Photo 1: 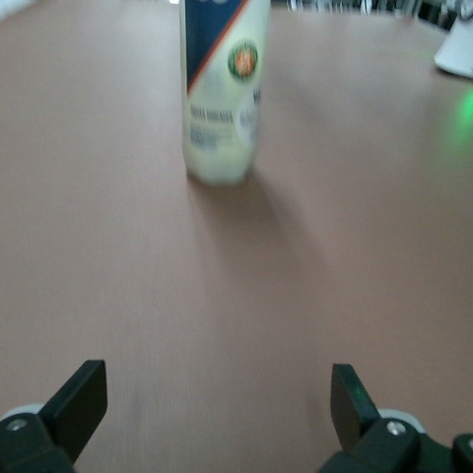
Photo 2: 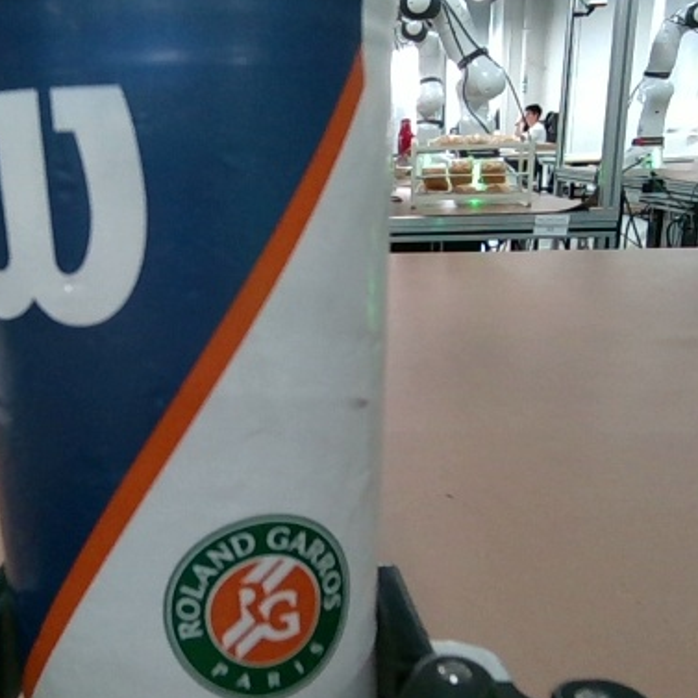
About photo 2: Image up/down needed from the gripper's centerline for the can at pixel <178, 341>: up
